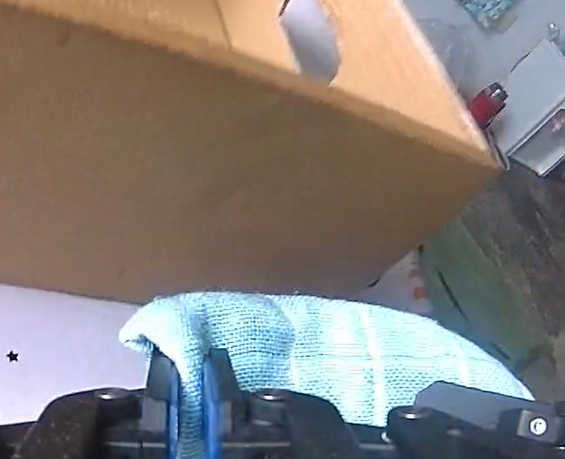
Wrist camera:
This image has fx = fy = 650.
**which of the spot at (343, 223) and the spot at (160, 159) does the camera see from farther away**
the spot at (343, 223)

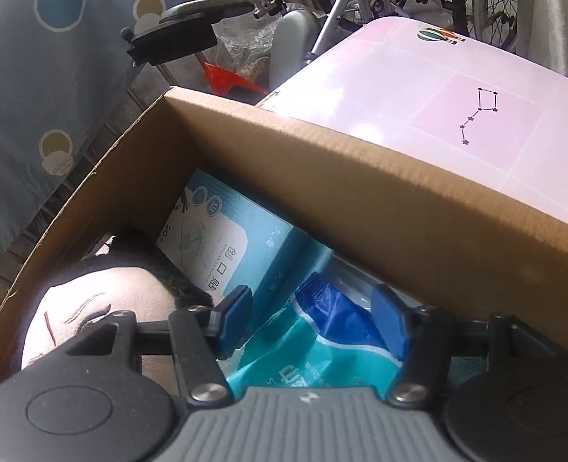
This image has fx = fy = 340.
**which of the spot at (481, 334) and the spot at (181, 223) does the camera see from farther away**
the spot at (181, 223)

